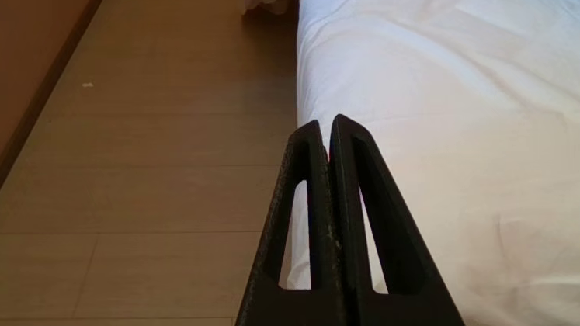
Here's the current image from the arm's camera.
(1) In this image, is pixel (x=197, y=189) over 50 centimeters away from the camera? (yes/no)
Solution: Yes.
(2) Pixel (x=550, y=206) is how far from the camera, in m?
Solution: 0.375 meters.
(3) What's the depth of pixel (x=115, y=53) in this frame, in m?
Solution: 1.596 meters.
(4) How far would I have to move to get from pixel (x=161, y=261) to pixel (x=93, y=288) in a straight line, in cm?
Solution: 14.3 centimeters.
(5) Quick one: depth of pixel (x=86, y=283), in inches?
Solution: 39.9 inches.
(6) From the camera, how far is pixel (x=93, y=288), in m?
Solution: 1.004 meters.
